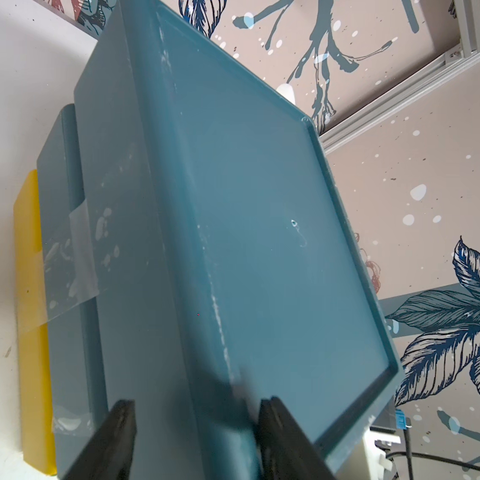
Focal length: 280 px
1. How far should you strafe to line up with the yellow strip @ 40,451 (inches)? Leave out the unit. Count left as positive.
4
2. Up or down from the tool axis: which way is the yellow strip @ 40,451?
down
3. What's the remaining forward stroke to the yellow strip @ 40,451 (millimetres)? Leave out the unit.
49
